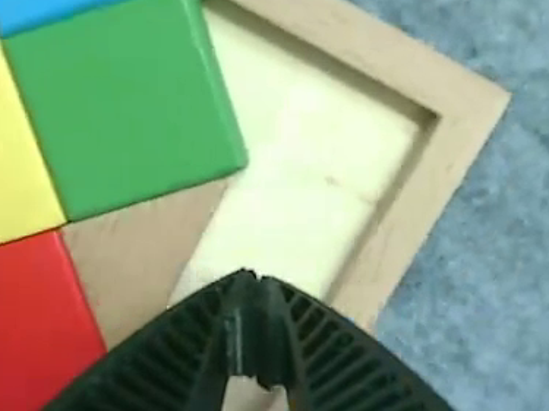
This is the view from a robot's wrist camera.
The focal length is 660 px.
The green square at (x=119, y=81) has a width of 36 millimeters.
